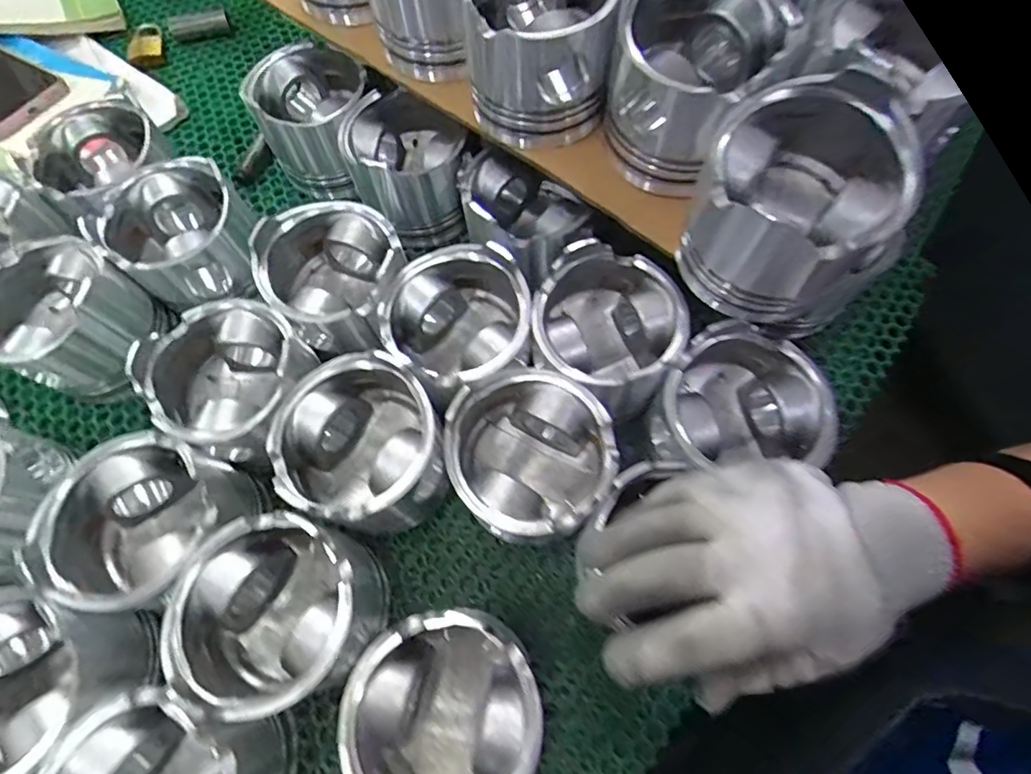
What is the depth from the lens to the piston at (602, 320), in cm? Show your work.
Opposite edges: (545, 278), (670, 368)
Actual span parallel to the image plane ≈ 9.9 cm
Span in the image = √((670 − 545)² + (368 − 278)²) = 154 px
Focal length ≈ 540 px
Depth = focal length × actual span ÷ span in the image = 540 × 9.9 ÷ 154 = 34.7 cm
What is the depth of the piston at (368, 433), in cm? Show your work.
Opposite edges: (373, 351), (373, 536)
Actual span parallel to the image plane ≈ 11.3 cm
Span in the image = 536 − 351 = 185 px
Depth = focal length × actual span ÷ span in the image = 540 × 11.3 ÷ 185 = 33.0 cm
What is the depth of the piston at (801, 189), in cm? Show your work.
Opposite edges: (859, 72), (773, 330)
Actual span parallel to the image plane ≈ 14.1 cm
Span in the image = √((859 − 773)² + (330 − 72)²) = 272 px
Depth = focal length × actual span ÷ span in the image = 540 × 14.1 ÷ 272 = 28.0 cm
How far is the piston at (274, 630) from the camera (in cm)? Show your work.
Opposite edges: (163, 615), (388, 614)
Actual span parallel to the image plane ≈ 12.5 cm
Span in the image = √((388 − 163)² + (615 − 614)²) = 225 px
Depth = focal length × actual span ÷ span in the image = 540 × 12.5 ÷ 225 = 30.0 cm
